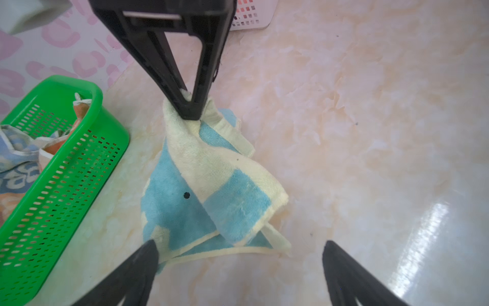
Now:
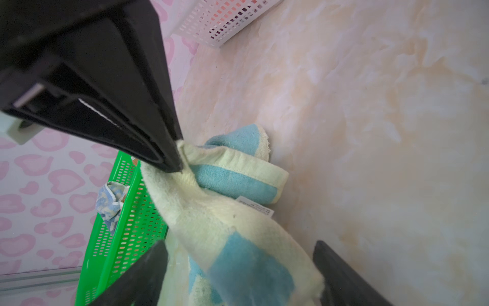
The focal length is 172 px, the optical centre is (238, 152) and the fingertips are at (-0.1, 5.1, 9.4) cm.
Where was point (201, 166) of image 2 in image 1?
[203, 124]
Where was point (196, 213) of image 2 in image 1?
[210, 152]
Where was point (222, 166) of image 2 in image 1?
[215, 130]
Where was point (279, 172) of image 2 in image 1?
[250, 147]
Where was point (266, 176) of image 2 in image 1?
[242, 147]
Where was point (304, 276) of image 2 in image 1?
[277, 199]
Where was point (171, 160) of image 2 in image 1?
[198, 108]
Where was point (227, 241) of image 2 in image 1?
[233, 173]
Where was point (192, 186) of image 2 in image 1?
[197, 136]
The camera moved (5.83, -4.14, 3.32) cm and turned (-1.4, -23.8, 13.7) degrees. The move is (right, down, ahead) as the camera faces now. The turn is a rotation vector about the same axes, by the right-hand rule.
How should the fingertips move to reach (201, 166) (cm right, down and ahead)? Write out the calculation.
In image 1: (203, 124)
Lens distortion: small
Corrected for the turn = (203, 124) rotated by (1.4, 23.8, -13.7) degrees = (269, 120)
Parallax in x = 269 - 201 = 68 px
Pixels from centre = 269 - 238 = 31 px
Depth = (focal length · move right - pixels from centre · move ahead) / parallax = (172 · 5.83 - 31 · 3.32) / 68 = (1002.76 - 102.92) / 68 = 899.84 / 68 = 13.2 cm
Right of the camera = (x - centre x) · depth / focal length = (201 - 238) · 13.2 / 172 = -2.8 cm
Down from the camera = (y - centre y) · depth / focal length = (166 - 152) · 13.2 / 172 = 1.1 cm
From the fingertips = (right, down, depth) - fingertips = (-2.8, 1.1, 13.2) - (-0.1, 5.1, 9.4) = (-2.7, -4.0, 3.8) cm
Is that point where the fingertips would close? no
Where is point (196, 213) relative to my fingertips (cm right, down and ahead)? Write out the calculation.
In image 1: (210, 152)
Lens distortion: small
Corrected for the turn = (210, 152) rotated by (1.4, 23.8, -13.7) degrees = (282, 146)
Parallax in x = 282 - 196 = 86 px
Pixels from centre = 282 - 238 = 44 px
Depth = (focal length · move right - pixels from centre · move ahead) / parallax = (172 · 5.83 - 44 · 3.32) / 86 = (1002.76 - 146.08) / 86 = 856.68 / 86 = 10.0 cm
Right of the camera ≈ -2.4 cm
Down from the camera ≈ 3.3 cm
From the fingertips = (right, down, depth) - fingertips = (-2.4, 3.3, 10.0) - (-0.1, 5.1, 9.4) = (-2.3, -1.8, 0.6) cm
Is that point where the fingertips would close? maybe
